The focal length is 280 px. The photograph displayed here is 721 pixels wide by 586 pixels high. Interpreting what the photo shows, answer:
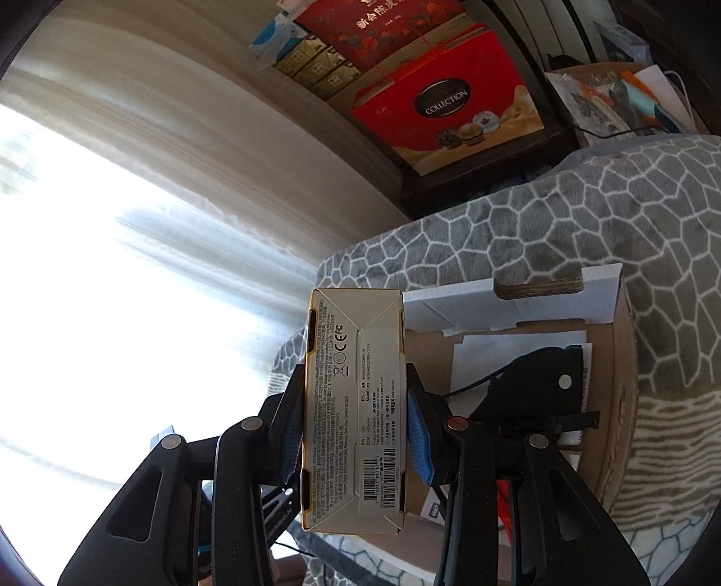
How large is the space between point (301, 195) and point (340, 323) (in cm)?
38.3

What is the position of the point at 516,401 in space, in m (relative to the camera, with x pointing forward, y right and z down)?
(0.137, 0.096, 0.061)

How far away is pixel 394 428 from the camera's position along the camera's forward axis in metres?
0.09

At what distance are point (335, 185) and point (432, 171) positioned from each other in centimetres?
25.7

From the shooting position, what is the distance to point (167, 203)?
1.013 feet

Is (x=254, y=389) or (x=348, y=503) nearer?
(x=348, y=503)

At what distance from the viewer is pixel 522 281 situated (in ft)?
0.62

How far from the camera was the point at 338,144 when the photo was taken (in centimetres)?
57.3

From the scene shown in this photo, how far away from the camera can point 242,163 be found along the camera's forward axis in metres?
0.36

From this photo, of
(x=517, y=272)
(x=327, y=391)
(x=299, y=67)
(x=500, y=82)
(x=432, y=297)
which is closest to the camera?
(x=327, y=391)

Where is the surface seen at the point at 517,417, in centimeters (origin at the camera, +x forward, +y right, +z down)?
(13.2, 9.5, 6.9)

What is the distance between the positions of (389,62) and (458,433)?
61.5 centimetres

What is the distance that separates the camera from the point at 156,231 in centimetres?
33.2

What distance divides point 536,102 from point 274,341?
0.79 metres

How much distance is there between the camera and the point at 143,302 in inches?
14.79

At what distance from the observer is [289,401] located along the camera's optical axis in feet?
0.30

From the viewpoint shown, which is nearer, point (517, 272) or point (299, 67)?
point (517, 272)
